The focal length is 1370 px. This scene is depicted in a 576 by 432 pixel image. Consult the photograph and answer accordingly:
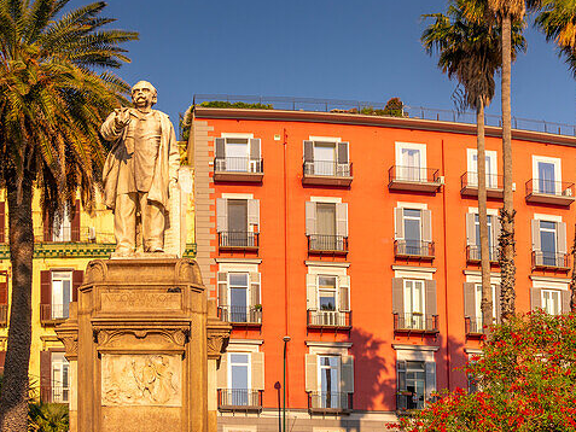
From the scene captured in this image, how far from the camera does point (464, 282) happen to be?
5981cm

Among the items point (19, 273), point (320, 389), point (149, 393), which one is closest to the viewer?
point (149, 393)

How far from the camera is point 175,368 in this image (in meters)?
18.5

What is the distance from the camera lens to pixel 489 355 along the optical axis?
127 feet

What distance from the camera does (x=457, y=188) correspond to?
2387 inches

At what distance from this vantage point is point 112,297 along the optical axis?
18.6 m

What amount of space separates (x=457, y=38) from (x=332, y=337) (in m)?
14.1

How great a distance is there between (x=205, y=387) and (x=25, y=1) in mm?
21051

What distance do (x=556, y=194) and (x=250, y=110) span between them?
47.5 ft

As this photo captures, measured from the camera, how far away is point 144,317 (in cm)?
1846

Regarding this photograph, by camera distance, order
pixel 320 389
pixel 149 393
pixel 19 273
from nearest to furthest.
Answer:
1. pixel 149 393
2. pixel 19 273
3. pixel 320 389

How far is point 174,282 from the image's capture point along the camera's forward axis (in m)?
18.7

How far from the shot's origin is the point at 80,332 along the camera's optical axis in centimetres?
1860

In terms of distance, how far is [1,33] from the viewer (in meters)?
36.9

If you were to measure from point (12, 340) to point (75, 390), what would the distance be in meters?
18.3

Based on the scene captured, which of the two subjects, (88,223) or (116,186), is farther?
(88,223)

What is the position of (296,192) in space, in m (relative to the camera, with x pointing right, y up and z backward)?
(0.35, 1.00, -58.30)

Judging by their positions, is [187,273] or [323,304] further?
[323,304]

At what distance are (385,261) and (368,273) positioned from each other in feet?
3.14

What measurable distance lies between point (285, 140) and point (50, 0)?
73.8 feet

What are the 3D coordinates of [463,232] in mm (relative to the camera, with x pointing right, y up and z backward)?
(7548, -707, -60249)

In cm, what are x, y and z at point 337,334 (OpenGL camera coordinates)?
(204, -495, -5734)

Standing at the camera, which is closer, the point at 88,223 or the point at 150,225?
the point at 150,225
